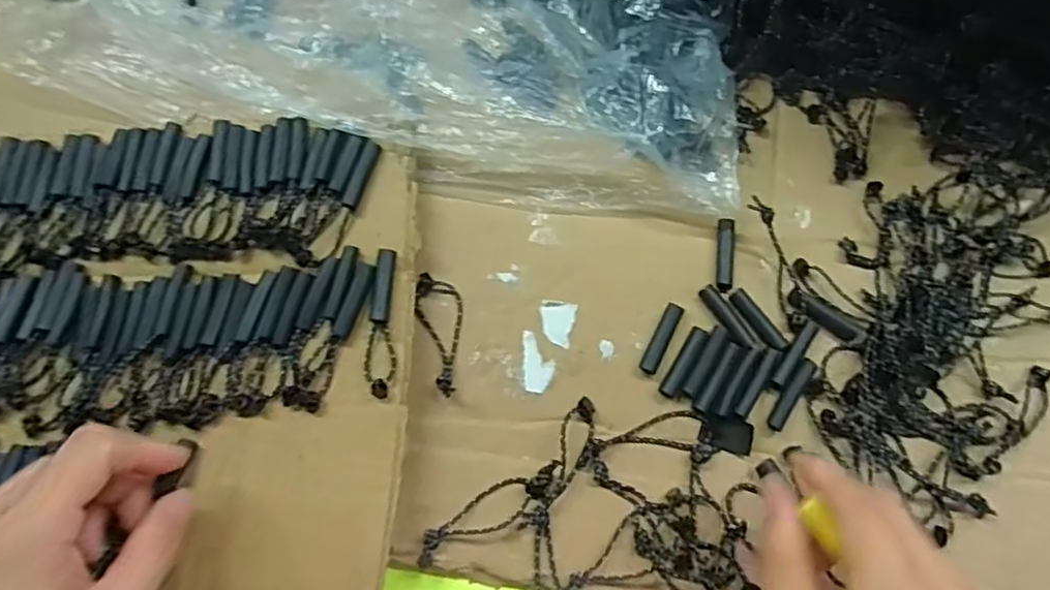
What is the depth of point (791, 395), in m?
0.327
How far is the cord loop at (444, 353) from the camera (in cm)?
34.1
